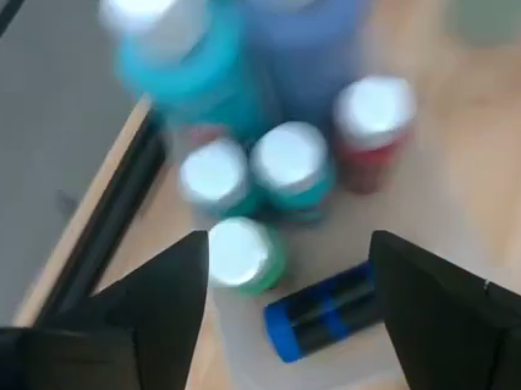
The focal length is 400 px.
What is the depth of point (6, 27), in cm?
153.2
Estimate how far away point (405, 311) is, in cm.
8.6
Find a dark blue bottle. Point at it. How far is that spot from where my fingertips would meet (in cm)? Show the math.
Where the fingertips would meet: pixel (297, 247), depth: about 11.0 cm
Dark blue bottle: pixel (322, 309), depth: about 21.0 cm
Ahead = object depth - fingertip depth = 21.0 - 11.0 = 10.0 cm
Right of the fingertips: about 2.3 cm
Down from the fingertips: about 5.1 cm
Straight-line distance = sqrt(ahead^2 + right^2 + down^2) = sqrt(10.0^2 + 2.3^2 + 5.1^2) = 11.5 cm
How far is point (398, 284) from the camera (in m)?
0.089
